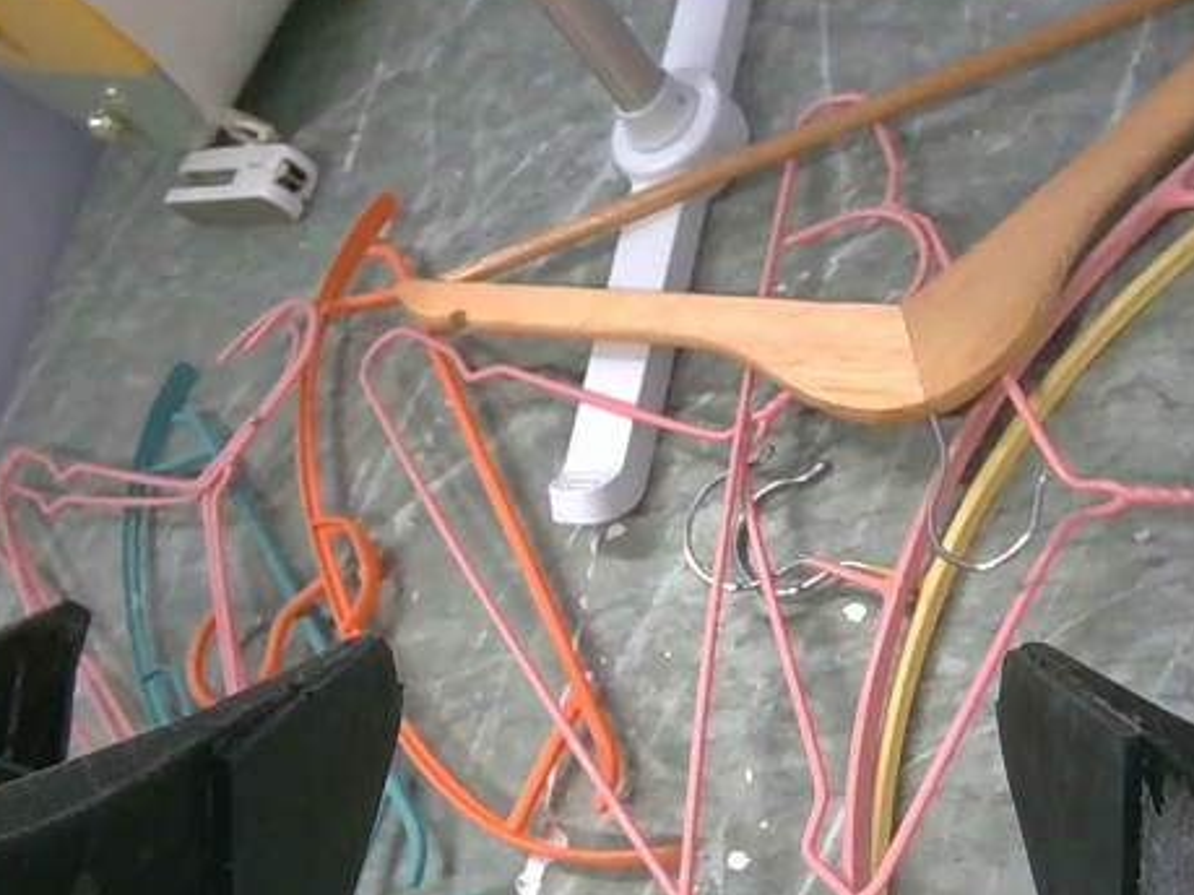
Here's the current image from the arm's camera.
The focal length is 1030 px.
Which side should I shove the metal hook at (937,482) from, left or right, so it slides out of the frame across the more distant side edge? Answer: Right.
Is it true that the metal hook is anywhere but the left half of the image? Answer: Yes.
